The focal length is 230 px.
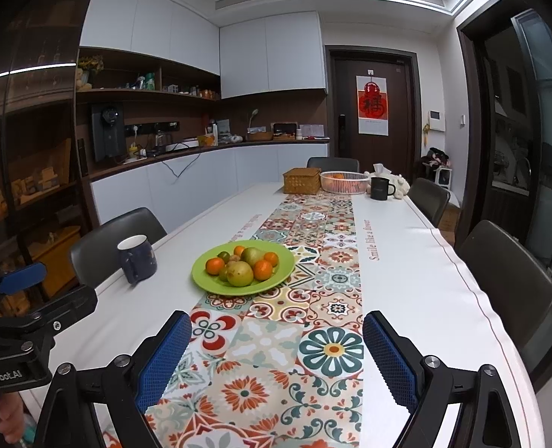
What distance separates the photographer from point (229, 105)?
233.4 centimetres

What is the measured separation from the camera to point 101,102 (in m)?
1.042

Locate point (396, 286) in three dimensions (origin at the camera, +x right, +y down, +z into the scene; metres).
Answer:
(0.237, 0.118, 0.401)

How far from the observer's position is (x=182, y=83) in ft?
5.991

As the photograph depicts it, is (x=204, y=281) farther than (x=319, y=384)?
Yes

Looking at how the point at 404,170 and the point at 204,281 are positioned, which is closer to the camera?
the point at 204,281

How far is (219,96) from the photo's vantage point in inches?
85.31

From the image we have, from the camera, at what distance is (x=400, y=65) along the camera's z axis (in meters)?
1.828

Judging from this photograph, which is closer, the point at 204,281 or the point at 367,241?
the point at 204,281

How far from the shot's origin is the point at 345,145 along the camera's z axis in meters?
2.360

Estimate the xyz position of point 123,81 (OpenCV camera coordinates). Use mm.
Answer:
(-1116, -1092, 1207)

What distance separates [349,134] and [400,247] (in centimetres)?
208.4

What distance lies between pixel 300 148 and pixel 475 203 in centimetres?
164.9

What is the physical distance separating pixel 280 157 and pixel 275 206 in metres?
1.329

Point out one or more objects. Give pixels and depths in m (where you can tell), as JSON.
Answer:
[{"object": "dark blue mug", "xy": [136, 259], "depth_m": 0.444}, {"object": "white wire basket", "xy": [343, 181]}, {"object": "green plate", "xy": [285, 265], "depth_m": 0.473}]

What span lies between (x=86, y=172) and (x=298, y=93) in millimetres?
1898

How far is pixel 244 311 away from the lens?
0.369 metres

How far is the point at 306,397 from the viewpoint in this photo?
21.4 cm
